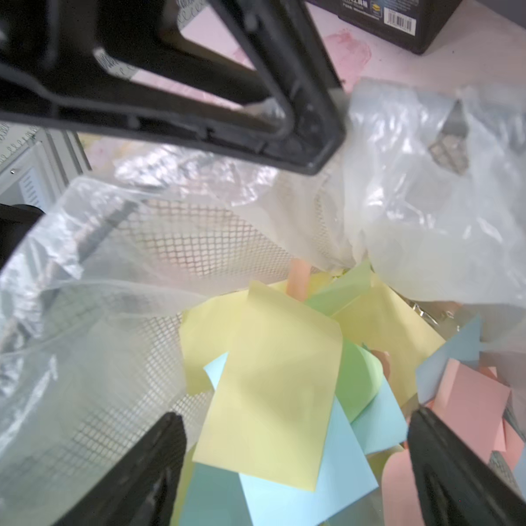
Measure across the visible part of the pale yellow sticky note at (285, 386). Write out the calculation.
Actual size ~ 5.0 cm
Edges: (223, 371), (332, 399)
Size in the image = sqrt((332 - 223)**2 + (399 - 371)**2) = 113 px
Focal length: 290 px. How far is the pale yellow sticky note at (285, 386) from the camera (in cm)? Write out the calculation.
Depth = focal length * actual size / size in the image = 290 * 5.0 / 113 = 12.8 cm
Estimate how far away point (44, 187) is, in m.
0.508
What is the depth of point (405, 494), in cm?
14.8
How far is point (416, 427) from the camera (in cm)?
9.1
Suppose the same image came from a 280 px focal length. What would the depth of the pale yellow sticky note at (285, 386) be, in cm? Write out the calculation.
Depth = focal length * actual size / size in the image = 280 * 5.0 / 113 = 12.4 cm
